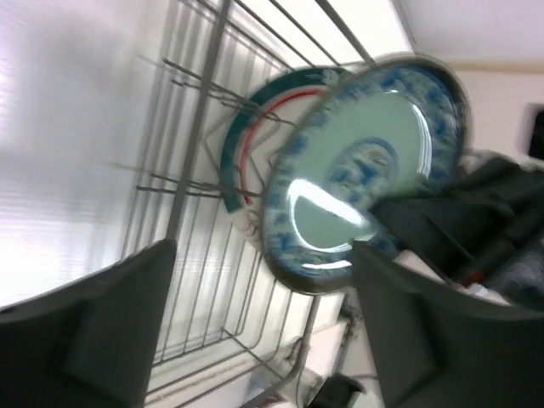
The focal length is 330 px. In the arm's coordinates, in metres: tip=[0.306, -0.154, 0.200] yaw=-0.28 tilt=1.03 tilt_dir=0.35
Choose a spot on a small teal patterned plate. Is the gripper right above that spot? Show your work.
Small teal patterned plate: at (384, 136)
Where the gripper would land: (65, 180)
Offset right in the picture: about 0.091 m
Offset up in the picture: about 0.039 m
Picture right, in the arm's axes = (cos(yaw), sin(yaw)) = (cos(-0.28), sin(-0.28)) = (0.961, -0.276)
Picture up, in the arm's axes = (-sin(yaw), cos(yaw)) = (0.276, 0.961)
Move = offset right * picture right + offset up * picture up = 0.091 * (0.961, -0.276) + 0.039 * (0.276, 0.961) = (0.098, 0.012) m
Target = tip + move = (0.306, -0.154) + (0.098, 0.012) = (0.404, -0.142) m
Distance to move = sqrt(0.098^2 + 0.012^2) = 0.099 m
Lined up (within 0.02 m)? 0.099 >= 0.02, so no
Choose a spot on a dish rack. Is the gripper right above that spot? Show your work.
Dish rack: at (218, 54)
Where the gripper would land: (65, 180)
Offset right in the picture: about 0.161 m
Offset up in the picture: about 0.097 m
Picture right, in the arm's axes = (cos(yaw), sin(yaw)) = (cos(-0.28), sin(-0.28)) = (0.961, -0.276)
Picture up, in the arm's axes = (-sin(yaw), cos(yaw)) = (0.276, 0.961)
Move = offset right * picture right + offset up * picture up = 0.161 * (0.961, -0.276) + 0.097 * (0.276, 0.961) = (0.181, 0.049) m
Target = tip + move = (0.306, -0.154) + (0.181, 0.049) = (0.487, -0.105) m
Distance to move = sqrt(0.181^2 + 0.049^2) = 0.188 m
Lined up (within 0.02 m)? 0.188 >= 0.02, so no
